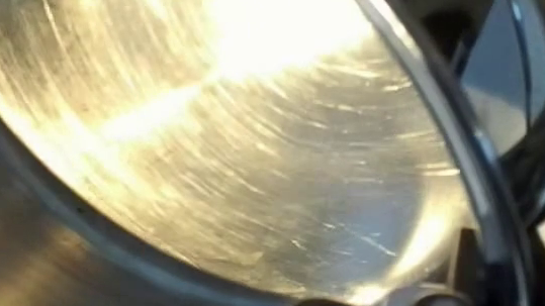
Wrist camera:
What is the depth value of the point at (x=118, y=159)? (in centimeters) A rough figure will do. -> 27 cm
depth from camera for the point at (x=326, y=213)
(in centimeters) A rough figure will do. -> 25 cm
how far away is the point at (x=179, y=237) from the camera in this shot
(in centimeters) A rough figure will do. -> 27 cm
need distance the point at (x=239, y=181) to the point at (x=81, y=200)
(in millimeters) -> 62 mm
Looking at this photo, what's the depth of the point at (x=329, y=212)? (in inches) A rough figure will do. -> 10 in
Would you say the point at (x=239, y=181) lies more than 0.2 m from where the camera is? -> Yes
